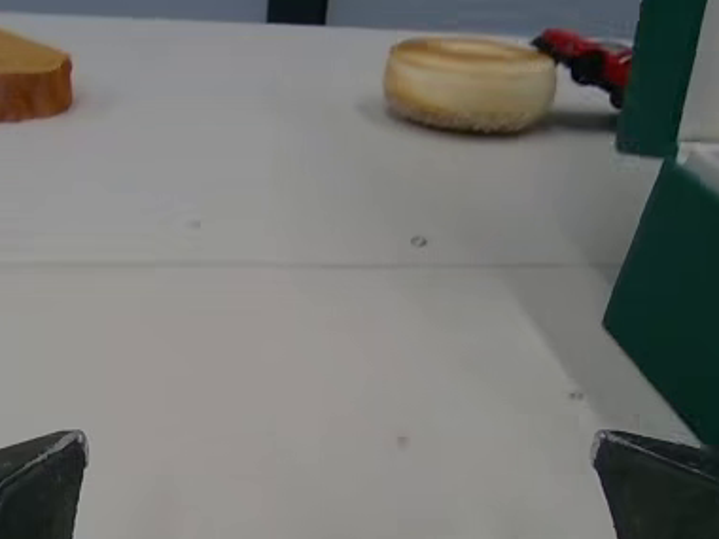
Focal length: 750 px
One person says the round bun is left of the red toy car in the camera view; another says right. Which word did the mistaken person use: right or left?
right
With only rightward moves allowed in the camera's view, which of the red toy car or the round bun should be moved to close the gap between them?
the round bun
